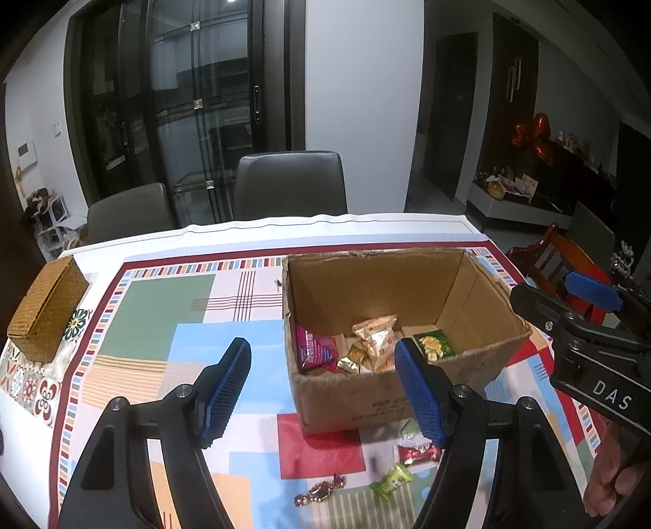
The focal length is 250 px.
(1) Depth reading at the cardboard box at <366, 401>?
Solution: ~18.8 centimeters
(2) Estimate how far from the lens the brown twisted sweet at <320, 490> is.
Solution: ~18.8 centimeters
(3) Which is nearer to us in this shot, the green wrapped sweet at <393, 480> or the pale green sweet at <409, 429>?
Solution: the green wrapped sweet
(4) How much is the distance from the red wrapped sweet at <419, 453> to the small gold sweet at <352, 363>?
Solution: ~14.4 centimeters
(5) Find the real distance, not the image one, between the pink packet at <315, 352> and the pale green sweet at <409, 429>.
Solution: ~15.2 centimeters
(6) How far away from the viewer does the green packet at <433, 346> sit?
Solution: ~31.9 centimeters
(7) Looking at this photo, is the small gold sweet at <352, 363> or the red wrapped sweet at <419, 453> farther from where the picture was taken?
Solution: the small gold sweet
